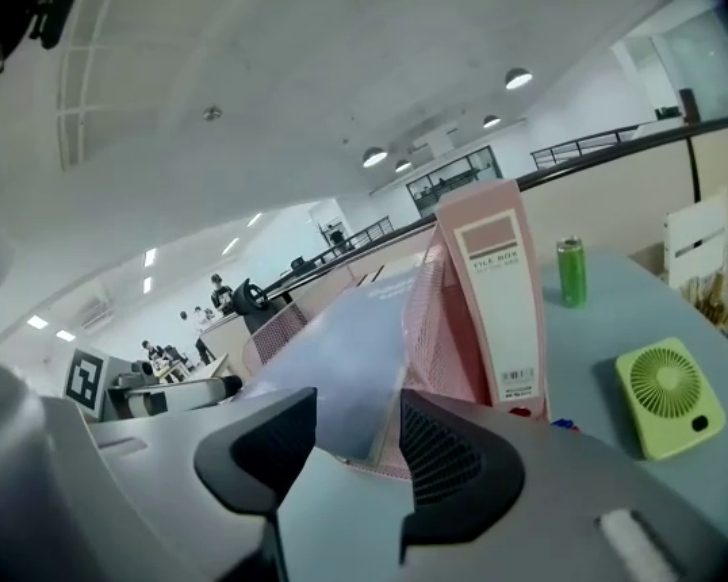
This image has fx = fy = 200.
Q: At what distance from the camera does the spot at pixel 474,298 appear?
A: 0.15 m
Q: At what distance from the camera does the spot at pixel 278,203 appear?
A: 3.29 m
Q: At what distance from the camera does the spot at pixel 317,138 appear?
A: 3.31 m
